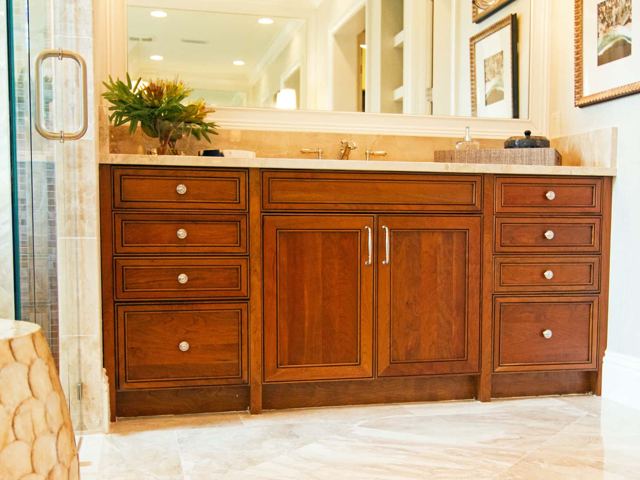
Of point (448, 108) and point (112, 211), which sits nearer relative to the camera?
point (112, 211)

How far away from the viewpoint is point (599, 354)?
8.08 feet

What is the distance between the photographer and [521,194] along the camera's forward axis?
2376mm

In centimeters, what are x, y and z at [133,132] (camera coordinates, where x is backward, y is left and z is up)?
(-231, 68, 39)

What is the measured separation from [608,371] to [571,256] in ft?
1.55

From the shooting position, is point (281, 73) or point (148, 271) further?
point (281, 73)

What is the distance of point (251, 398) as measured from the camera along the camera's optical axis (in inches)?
87.4

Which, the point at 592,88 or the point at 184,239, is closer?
the point at 184,239

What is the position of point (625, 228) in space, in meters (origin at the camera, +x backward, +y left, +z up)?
(-2.41, -1.17, 0.04)

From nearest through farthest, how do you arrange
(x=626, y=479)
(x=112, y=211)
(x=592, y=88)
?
(x=626, y=479) < (x=112, y=211) < (x=592, y=88)

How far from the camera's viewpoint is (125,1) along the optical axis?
2507 millimetres

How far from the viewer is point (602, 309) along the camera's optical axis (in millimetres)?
2458

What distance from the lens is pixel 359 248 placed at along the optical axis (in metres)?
2.26

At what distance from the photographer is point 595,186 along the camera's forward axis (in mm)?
2447

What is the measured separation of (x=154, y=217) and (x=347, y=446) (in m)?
0.96

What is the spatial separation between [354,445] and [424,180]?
961 millimetres

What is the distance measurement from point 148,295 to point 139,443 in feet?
1.55

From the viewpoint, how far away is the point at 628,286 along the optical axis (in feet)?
7.86

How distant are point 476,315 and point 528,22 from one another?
1.45m

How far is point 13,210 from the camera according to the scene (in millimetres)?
1289

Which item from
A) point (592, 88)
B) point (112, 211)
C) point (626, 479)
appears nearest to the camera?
point (626, 479)

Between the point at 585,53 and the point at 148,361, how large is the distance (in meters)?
2.12

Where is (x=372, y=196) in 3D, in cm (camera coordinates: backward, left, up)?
(-226, -19, 15)
